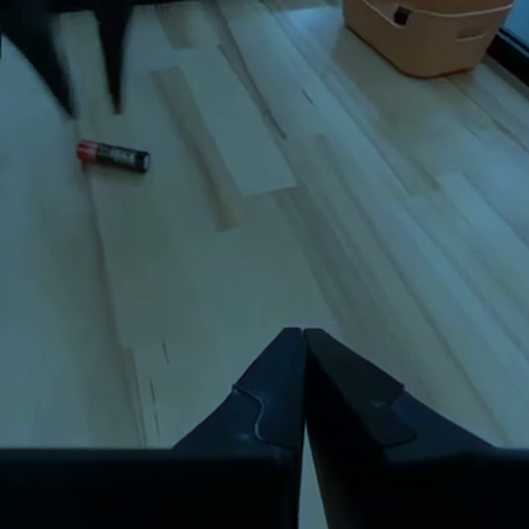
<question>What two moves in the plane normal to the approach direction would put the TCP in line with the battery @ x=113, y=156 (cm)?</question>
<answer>Approximately 10.5 cm left and 1.3 cm up.</answer>
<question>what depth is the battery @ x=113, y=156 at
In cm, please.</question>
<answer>Depth: 32.3 cm.</answer>
